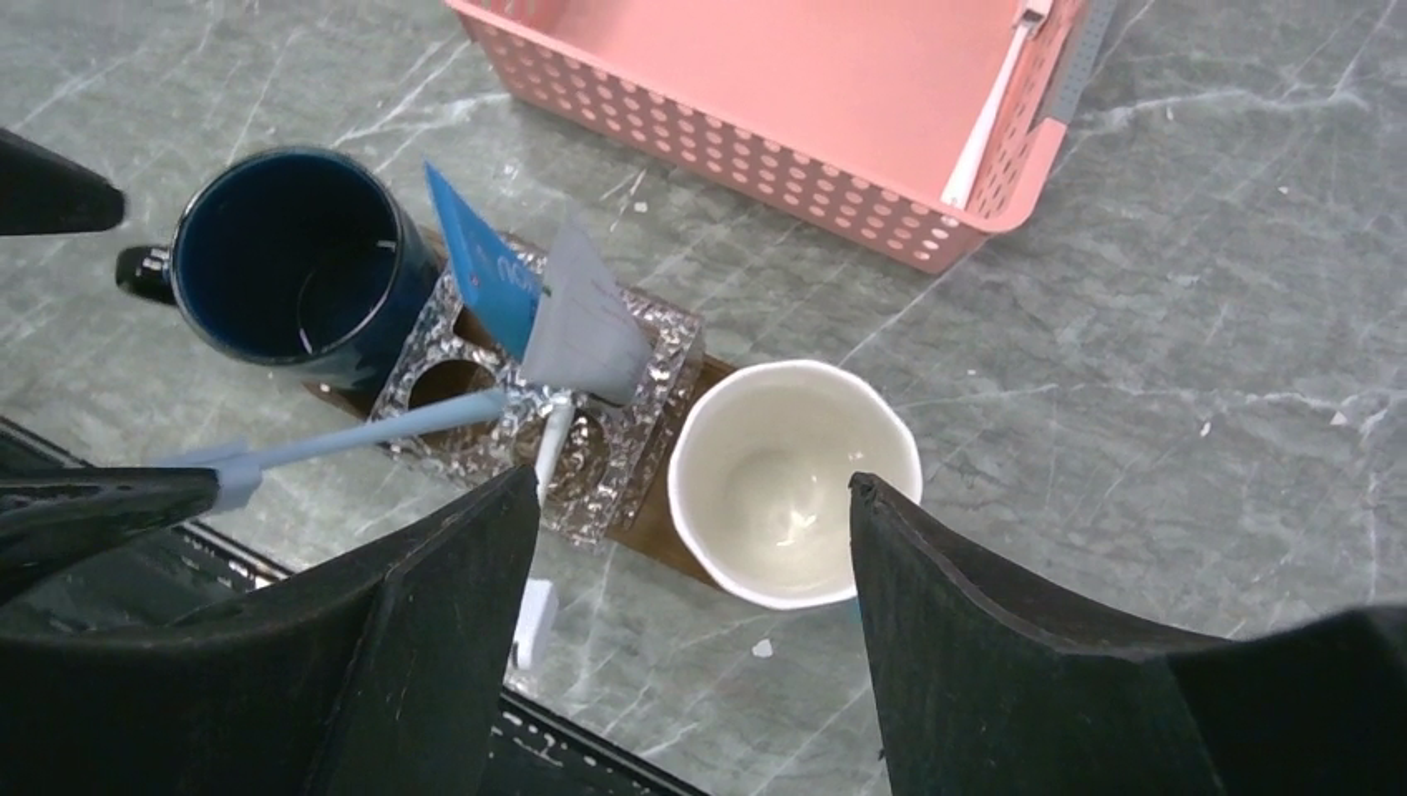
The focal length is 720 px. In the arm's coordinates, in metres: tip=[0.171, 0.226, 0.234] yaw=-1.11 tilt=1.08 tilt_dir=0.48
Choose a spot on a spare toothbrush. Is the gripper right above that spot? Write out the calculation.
Spare toothbrush: pixel (993, 108)
Where the gripper would land: (708, 508)
Offset right in the picture ~ 0.156 m
Offset up in the picture ~ 0.231 m
Picture right, in the arm's axes = (cos(yaw), sin(yaw)) = (cos(-1.11), sin(-1.11)) = (0.445, -0.896)
Picture up, in the arm's axes = (-sin(yaw), cos(yaw)) = (0.896, 0.445)
Move = offset right * picture right + offset up * picture up = 0.156 * (0.445, -0.896) + 0.231 * (0.896, 0.445) = (0.276, -0.037) m
New position = tip + move = (0.171, 0.226) + (0.276, -0.037) = (0.447, 0.189) m
Distance to move = sqrt(0.276**2 + (-0.037)**2) = 0.278 m
Lined up (within 0.02 m)? 0.278 >= 0.02, so no
